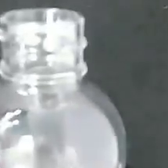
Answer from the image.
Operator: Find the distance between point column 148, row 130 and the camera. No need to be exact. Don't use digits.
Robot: Two hundred nine millimetres.
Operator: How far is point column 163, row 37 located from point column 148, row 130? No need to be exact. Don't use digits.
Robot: Fifty-three millimetres.
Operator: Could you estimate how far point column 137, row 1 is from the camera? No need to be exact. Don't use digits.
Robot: Two hundred one millimetres.
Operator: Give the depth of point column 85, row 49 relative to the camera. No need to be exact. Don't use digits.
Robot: One hundred ninety-six millimetres.
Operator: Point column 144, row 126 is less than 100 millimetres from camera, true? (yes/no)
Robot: No.
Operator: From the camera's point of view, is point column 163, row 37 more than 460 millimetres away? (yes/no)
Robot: No.
